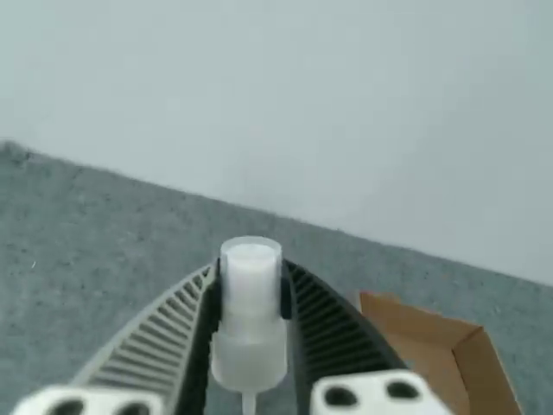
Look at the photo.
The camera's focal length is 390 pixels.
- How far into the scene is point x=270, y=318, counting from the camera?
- 5.0 in
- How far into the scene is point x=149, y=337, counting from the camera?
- 3.5 in
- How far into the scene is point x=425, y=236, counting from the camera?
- 25.6 in
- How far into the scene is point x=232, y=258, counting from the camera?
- 4.7 in
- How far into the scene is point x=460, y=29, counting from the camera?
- 16.9 in
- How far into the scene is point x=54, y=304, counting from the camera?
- 14.7 in
